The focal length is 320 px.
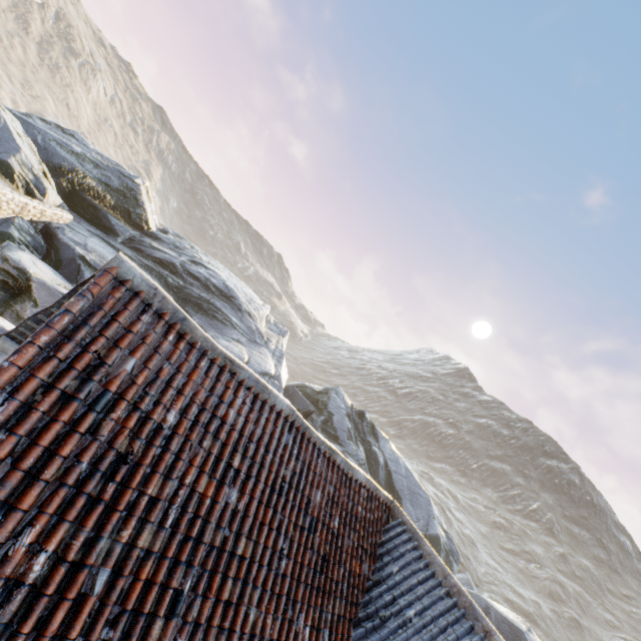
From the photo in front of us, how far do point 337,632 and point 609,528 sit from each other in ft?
345

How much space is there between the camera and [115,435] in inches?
128

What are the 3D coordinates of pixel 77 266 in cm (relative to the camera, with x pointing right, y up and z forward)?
(-1017, 224, 1341)

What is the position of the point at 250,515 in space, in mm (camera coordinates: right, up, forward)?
(-935, -2616, 4305)

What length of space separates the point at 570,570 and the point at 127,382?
84227 millimetres

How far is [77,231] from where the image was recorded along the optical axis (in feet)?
52.0

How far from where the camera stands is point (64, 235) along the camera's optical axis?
46.9ft

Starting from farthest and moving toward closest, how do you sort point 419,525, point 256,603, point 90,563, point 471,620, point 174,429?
point 419,525 → point 471,620 → point 256,603 → point 174,429 → point 90,563

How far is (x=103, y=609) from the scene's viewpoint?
9.25 ft

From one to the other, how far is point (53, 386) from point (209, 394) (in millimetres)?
1709

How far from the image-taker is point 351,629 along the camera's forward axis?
547 cm

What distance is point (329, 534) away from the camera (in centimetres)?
561

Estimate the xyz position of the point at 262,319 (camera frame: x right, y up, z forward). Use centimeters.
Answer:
(-433, 4, 2408)

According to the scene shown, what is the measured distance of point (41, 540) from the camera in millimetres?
2629

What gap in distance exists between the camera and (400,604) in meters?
5.91

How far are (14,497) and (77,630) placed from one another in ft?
4.02

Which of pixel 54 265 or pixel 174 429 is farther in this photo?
pixel 54 265

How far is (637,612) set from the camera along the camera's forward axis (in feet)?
187

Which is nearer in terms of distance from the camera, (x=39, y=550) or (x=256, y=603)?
(x=39, y=550)

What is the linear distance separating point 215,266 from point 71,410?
23.4 meters

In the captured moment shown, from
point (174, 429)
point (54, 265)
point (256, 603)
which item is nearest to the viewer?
point (174, 429)

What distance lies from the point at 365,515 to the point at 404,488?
55.1ft

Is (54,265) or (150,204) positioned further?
(150,204)
